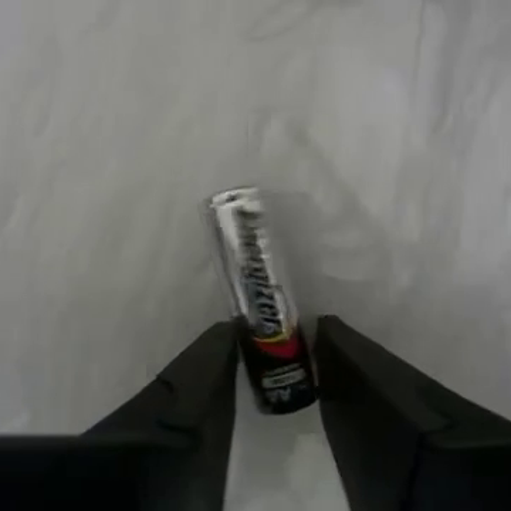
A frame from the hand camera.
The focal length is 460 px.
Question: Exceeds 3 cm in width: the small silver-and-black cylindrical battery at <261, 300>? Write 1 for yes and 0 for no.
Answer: 0

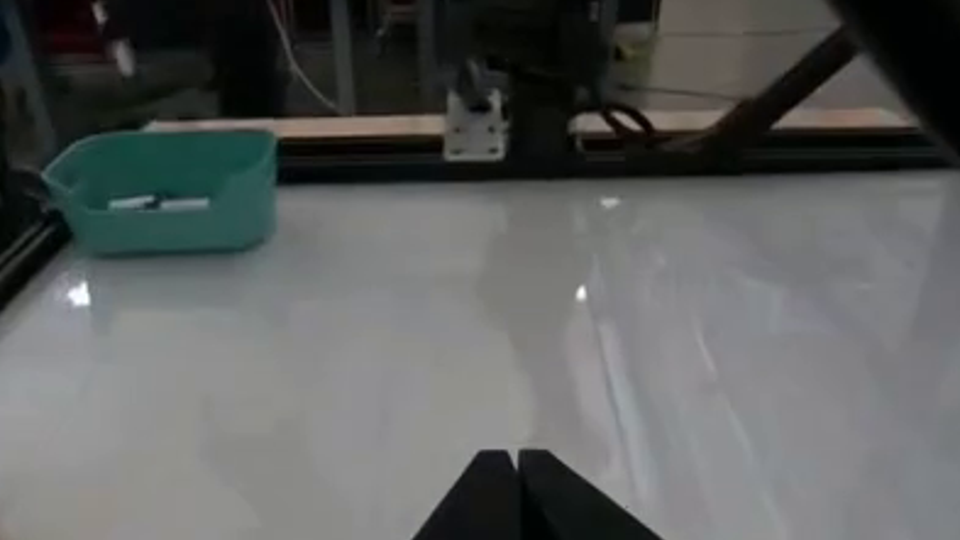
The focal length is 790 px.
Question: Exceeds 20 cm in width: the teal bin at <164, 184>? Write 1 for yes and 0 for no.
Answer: 0

